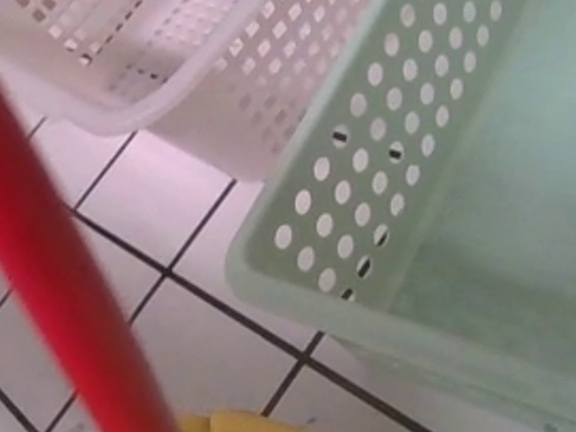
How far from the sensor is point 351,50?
1.029 ft

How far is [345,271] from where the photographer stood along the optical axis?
32.6cm

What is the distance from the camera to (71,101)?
34.7 cm

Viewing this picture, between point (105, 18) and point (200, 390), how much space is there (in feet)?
0.933

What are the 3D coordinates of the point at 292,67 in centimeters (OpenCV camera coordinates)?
(0.1, -6.7, 37.4)

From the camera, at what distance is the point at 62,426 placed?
39.8cm

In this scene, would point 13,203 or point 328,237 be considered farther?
point 328,237

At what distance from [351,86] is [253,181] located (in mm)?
123

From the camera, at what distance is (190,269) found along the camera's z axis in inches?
16.32

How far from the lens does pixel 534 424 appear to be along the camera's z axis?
0.941 ft

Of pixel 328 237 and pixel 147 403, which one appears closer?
pixel 147 403

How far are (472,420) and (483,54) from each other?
0.157 m

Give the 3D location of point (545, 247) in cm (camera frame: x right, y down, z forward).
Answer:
(9.4, 1.1, 32.5)

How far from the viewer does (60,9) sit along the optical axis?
1.719 ft

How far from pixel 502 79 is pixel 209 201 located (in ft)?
0.510

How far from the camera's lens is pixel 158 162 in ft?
1.549

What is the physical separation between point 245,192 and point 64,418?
140 mm

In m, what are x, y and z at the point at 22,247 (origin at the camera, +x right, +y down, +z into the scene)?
(-0.012, 0.001, 0.038)

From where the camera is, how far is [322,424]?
1.091ft
